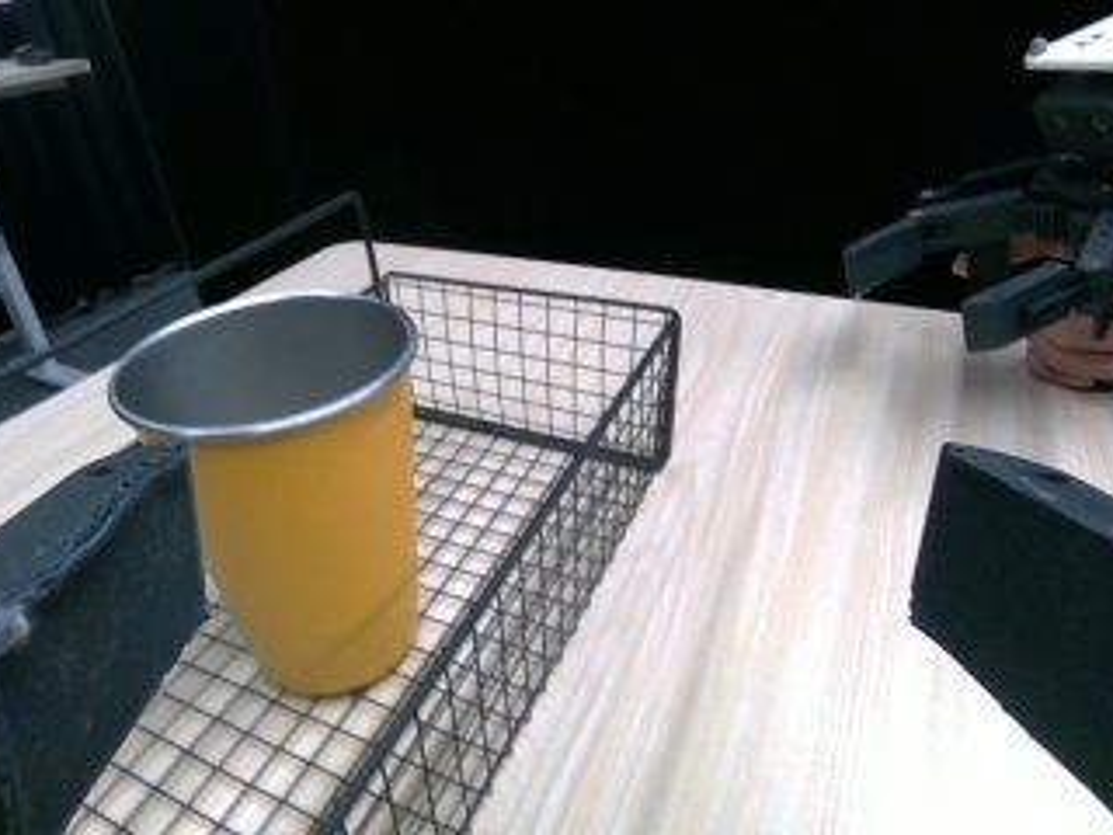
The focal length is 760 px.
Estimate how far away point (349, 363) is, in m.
0.251
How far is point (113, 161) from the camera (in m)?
2.156
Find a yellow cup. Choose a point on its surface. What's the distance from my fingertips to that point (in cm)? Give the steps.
Where the fingertips would meet: pixel (555, 468), depth ≈ 11.4 cm
Yellow cup: pixel (293, 499), depth ≈ 19.2 cm
Forward = object depth − fingertip depth = 19.2 − 11.4 = 7.8 cm
Right of the fingertips ≈ -6.0 cm
Down from the fingertips ≈ 1.3 cm
Total distance = √(forward² + right² + down²) = √(7.8² + (-6.0)² + 1.3²) = 9.9 cm
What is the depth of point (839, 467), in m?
0.336
